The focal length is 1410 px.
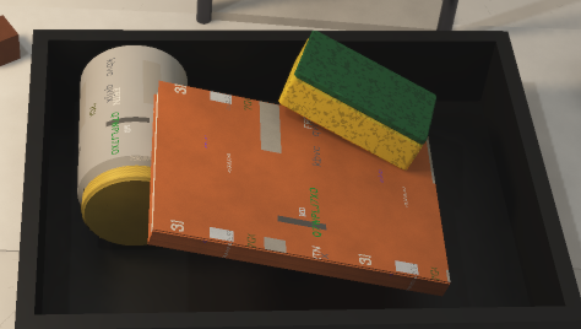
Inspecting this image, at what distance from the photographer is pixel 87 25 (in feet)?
4.180

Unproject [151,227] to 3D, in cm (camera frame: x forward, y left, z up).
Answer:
(100.3, 9.9, -4.5)

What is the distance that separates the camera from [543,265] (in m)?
1.063

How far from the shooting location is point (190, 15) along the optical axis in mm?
1294

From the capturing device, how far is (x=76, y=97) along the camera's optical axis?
3.941 feet

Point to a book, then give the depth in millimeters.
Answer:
(289,194), 1048 millimeters

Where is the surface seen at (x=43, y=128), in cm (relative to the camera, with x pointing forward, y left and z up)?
(108.4, 19.0, 2.8)

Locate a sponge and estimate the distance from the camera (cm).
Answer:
(359, 101), 108.3 cm

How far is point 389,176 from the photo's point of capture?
1.095 meters

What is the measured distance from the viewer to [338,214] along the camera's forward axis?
1050 millimetres

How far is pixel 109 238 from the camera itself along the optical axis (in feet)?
3.576

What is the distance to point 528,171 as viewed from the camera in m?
1.099
